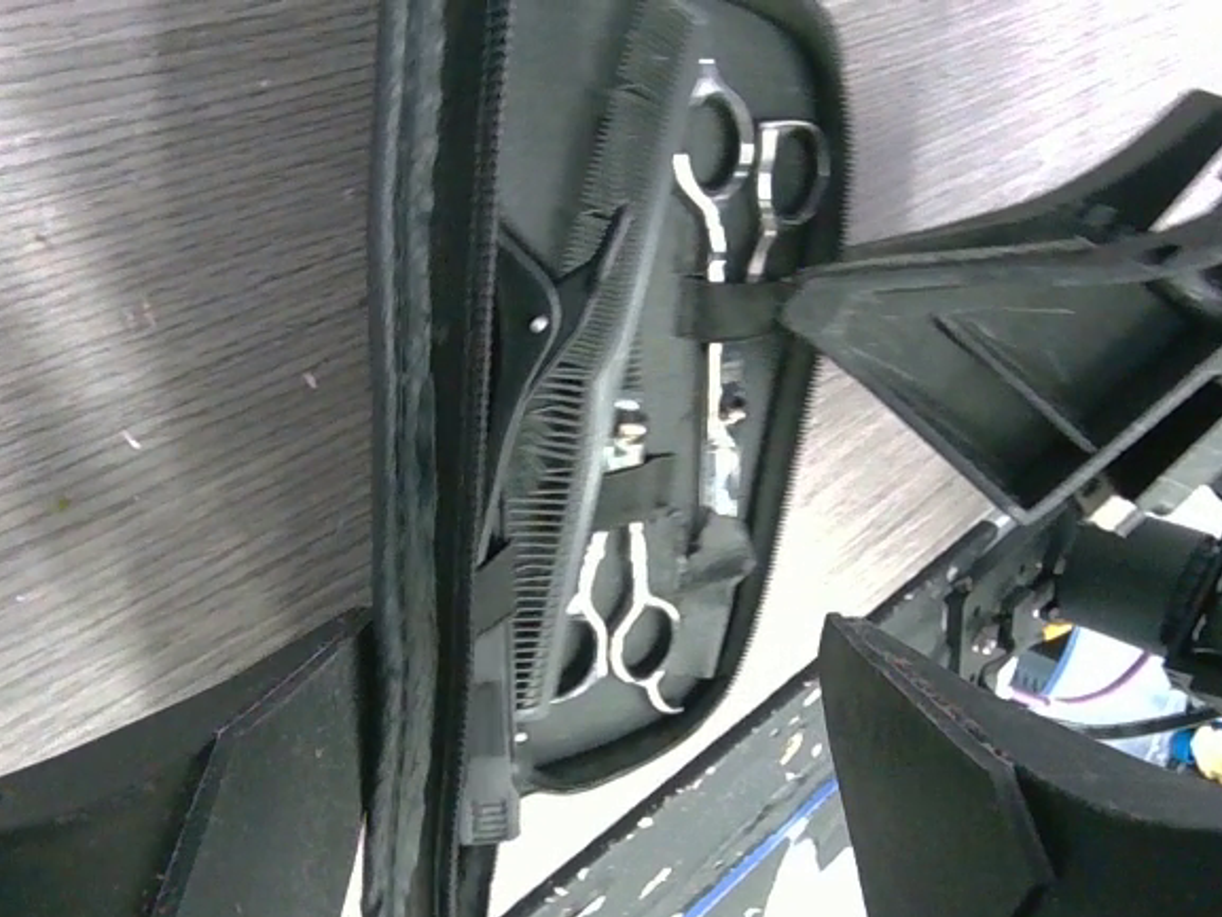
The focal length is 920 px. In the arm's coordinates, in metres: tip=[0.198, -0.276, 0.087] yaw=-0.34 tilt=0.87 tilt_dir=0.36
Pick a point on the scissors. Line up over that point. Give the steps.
Scissors: pixel (765, 136)
Going straight down, the gripper lands at: (376, 507)
Gap right in the picture ~ 0.108 m
Gap up in the picture ~ 0.078 m
Picture right, in the arm's axes = (cos(yaw), sin(yaw)) = (cos(-0.34), sin(-0.34)) = (0.943, -0.333)
Picture up, in the arm's axes = (-sin(yaw), cos(yaw)) = (0.333, 0.943)
Move = gap right * picture right + gap up * picture up = 0.108 * (0.943, -0.333) + 0.078 * (0.333, 0.943) = (0.128, 0.038) m
New position = tip + move = (0.198, -0.276) + (0.128, 0.038) = (0.326, -0.238) m
Length of the move = sqrt(0.128**2 + 0.038**2) = 0.134 m
Lined up before moving (within 0.02 m)? 0.134 >= 0.02, so no
